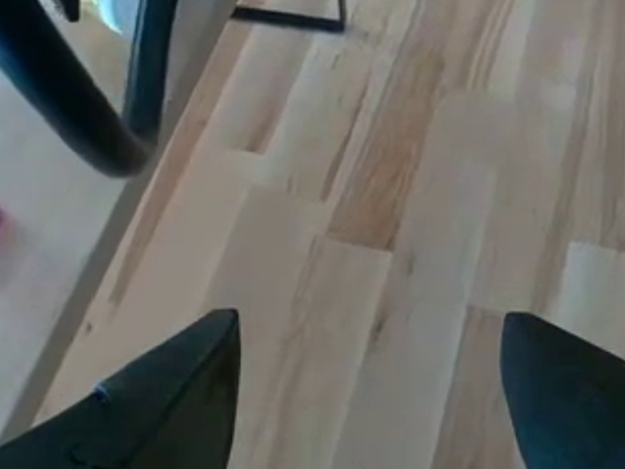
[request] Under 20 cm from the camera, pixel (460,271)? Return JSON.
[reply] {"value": false}
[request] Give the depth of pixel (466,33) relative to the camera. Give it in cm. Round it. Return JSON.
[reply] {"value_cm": 42}
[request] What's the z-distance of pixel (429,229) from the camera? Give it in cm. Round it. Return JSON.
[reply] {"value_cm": 36}
